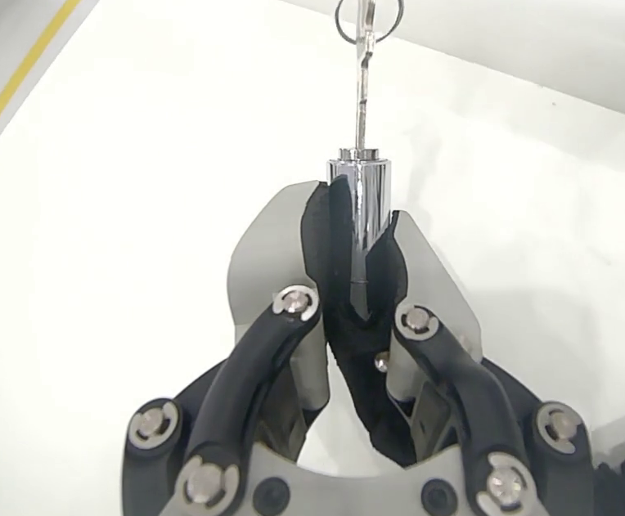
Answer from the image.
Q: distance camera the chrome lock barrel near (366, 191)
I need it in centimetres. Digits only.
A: 10.7
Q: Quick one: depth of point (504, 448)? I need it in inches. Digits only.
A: 2.4
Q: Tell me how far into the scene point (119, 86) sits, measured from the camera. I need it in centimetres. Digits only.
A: 24.4
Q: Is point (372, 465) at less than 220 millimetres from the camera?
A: yes
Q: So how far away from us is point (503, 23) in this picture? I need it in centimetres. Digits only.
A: 13.4
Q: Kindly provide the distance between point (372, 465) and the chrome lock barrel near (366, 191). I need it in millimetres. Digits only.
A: 101
